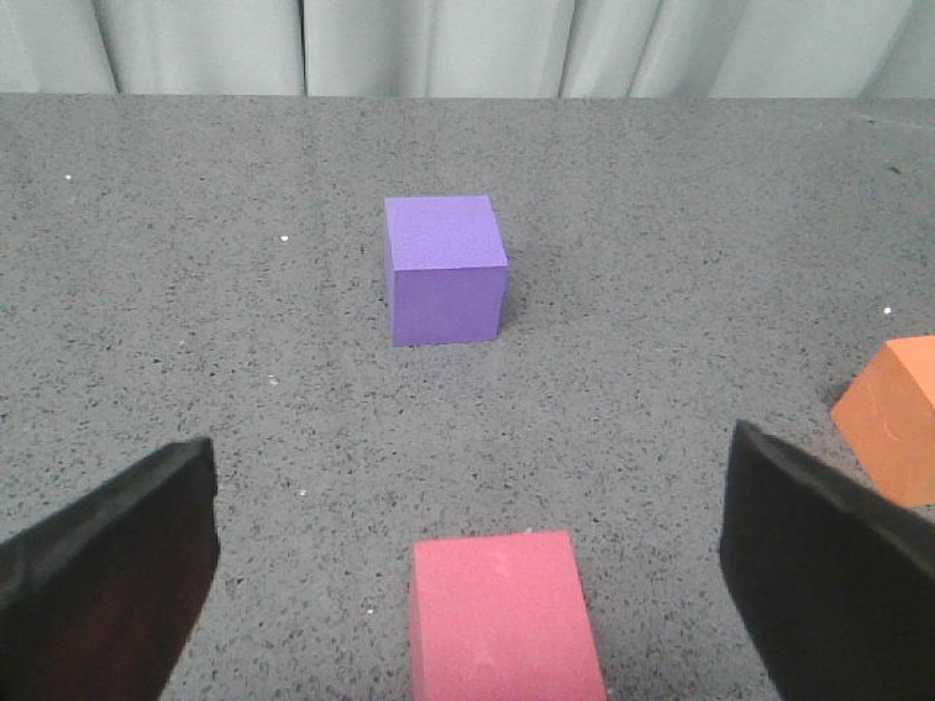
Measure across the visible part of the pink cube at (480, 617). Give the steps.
True size ≈ 6.2 cm
Endpoints: (411, 619), (586, 616)
Apparent size = √((586 - 411)² + (619 - 616)²) = 175 px
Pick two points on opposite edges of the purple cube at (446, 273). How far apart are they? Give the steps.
True size ≈ 8.1 cm
Endpoints: (445, 198), (448, 341)
Apparent size = √((448 - 445)² + (341 - 198)²) = 143 px
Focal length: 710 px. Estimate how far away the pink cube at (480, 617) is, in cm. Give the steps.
Depth = focal length · true size / apparent size = 710 · 6.2 / 175 = 25.2 cm
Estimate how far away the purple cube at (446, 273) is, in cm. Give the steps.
Depth = focal length · true size / apparent size = 710 · 8.1 / 143 = 40.2 cm
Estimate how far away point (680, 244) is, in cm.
49.5
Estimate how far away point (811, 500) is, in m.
0.081
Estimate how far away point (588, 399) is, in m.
0.395
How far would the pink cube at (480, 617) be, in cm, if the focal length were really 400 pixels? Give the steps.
Depth = focal length · true size / apparent size = 400 · 6.2 / 175 = 14.2 cm
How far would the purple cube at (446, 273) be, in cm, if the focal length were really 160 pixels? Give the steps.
Depth = focal length · true size / apparent size = 160 · 8.1 / 143 = 9.1 cm
